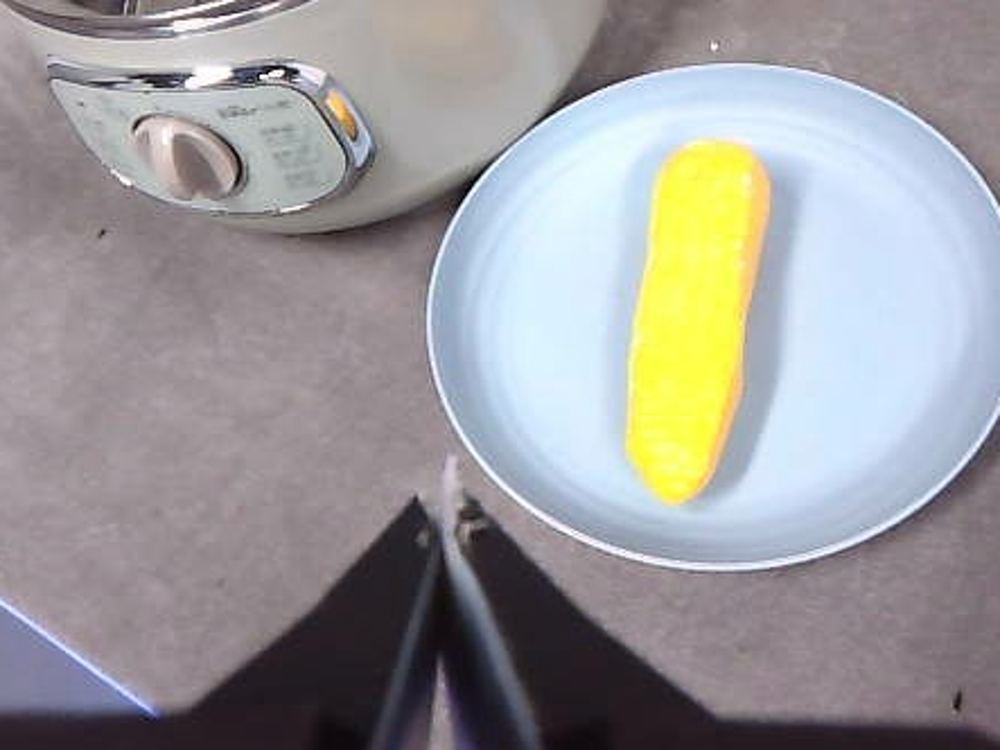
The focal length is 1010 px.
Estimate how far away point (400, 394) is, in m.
0.393
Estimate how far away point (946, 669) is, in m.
0.304
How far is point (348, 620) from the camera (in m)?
0.094
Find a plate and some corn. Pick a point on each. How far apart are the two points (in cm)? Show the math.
Plate: at (901, 215), depth ≈ 36.9 cm
Corn: at (698, 324), depth ≈ 33.6 cm
Offset across the image ≈ 9.0 cm
Depth offset = 36.9 - 33.6 = 3.3 cm
Straight-line distance = √(offset across the image² + depth offset²) = √(9.0² + 3.3²) = 9.6 cm
